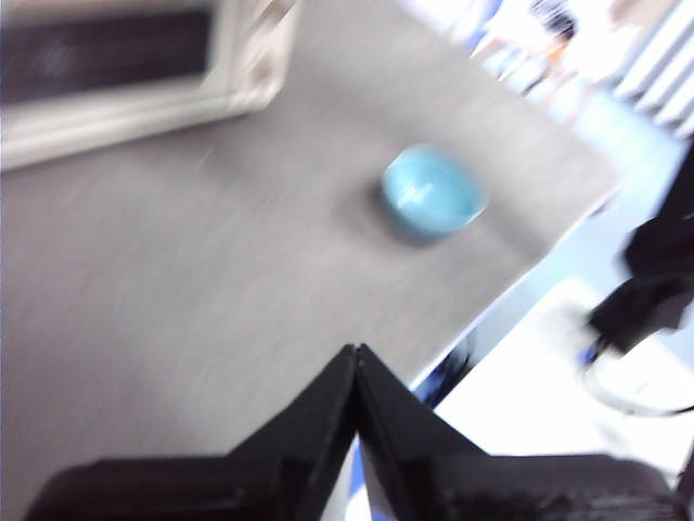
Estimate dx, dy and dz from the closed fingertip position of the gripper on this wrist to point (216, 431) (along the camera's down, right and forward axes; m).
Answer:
(0.105, -0.111, 0.268)

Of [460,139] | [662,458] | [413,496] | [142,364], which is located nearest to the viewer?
[413,496]

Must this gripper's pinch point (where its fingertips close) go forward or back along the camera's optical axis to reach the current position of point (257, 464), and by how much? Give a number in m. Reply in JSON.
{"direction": "back", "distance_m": 0.066}

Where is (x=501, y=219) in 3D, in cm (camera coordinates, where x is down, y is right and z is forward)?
(-5.7, 20.0, 67.3)

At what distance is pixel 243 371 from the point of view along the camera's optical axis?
16.87 inches

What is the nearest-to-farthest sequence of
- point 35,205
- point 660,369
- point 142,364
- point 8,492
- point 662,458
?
point 8,492, point 142,364, point 35,205, point 662,458, point 660,369

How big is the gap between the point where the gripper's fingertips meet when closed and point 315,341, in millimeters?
351

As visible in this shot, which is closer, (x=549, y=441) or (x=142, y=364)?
(x=142, y=364)

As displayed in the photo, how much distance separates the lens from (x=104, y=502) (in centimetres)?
5.2

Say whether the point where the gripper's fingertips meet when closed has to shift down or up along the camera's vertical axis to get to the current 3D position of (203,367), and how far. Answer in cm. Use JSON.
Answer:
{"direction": "down", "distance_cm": 6.1}

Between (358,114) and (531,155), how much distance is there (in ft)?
0.97

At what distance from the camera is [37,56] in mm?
417

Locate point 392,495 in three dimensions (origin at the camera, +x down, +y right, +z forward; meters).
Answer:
(0.038, 0.006, 0.079)

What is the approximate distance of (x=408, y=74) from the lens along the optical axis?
0.84m

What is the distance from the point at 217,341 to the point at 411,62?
639mm

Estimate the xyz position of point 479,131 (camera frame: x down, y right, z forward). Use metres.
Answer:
(-0.209, 0.201, 0.797)

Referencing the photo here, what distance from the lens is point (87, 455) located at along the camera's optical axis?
1.162ft

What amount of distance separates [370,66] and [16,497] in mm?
731

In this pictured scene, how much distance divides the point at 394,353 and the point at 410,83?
1.696 ft

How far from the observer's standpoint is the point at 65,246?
0.45 metres

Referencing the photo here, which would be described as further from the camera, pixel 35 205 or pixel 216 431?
pixel 35 205

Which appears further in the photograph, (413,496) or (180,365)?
(180,365)

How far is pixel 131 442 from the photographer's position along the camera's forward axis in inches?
14.51

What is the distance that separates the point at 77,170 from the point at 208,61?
179 millimetres

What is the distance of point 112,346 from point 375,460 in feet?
1.23

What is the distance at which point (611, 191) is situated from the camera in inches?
31.65

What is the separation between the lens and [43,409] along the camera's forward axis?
36.4 centimetres
